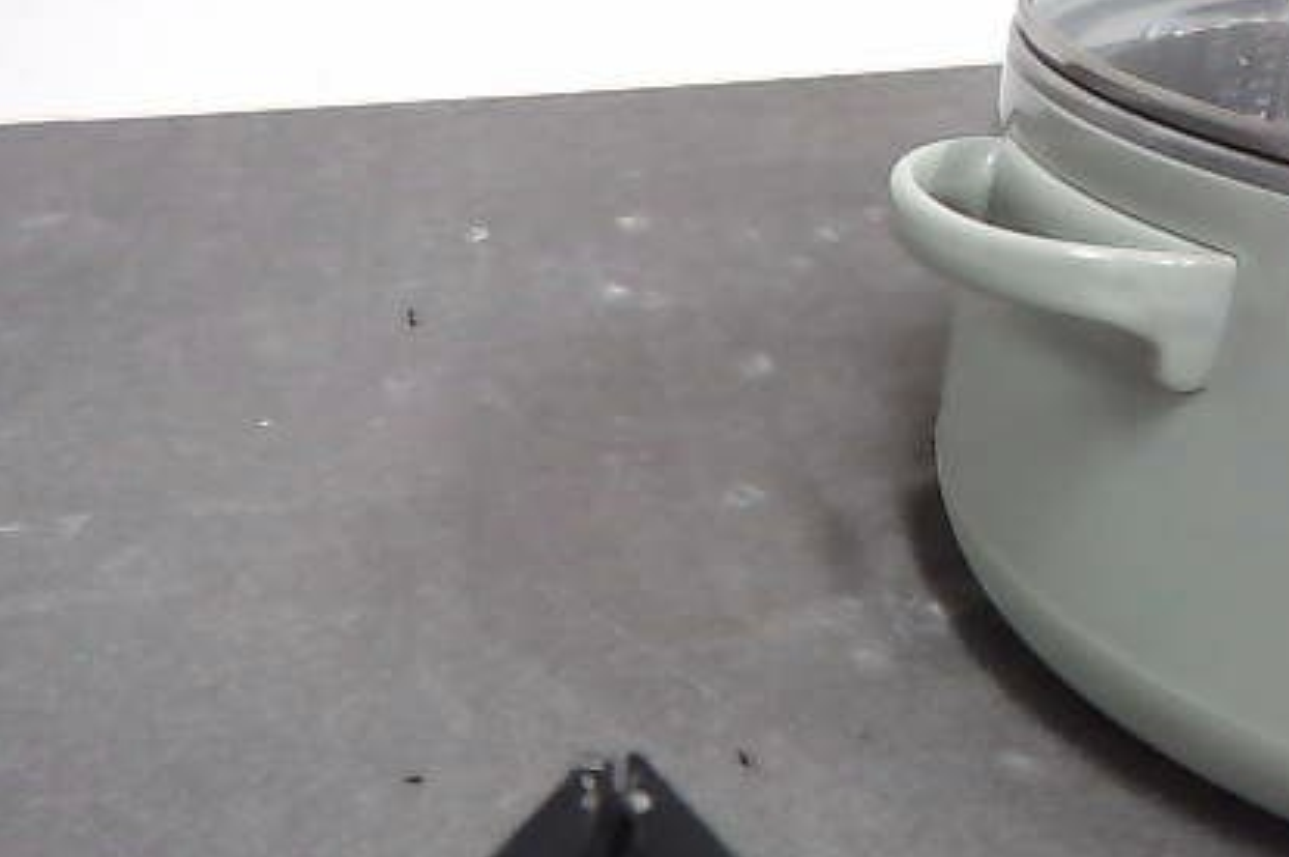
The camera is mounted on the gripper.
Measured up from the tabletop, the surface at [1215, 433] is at 3.6 in.
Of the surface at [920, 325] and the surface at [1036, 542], the surface at [1036, 542] is higher.
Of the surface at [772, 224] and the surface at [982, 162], the surface at [772, 224] is lower.
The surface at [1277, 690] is 1.8 in above the tabletop.
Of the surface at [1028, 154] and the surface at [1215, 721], the surface at [1028, 154] is higher.
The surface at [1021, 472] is 2.3 in above the tabletop.
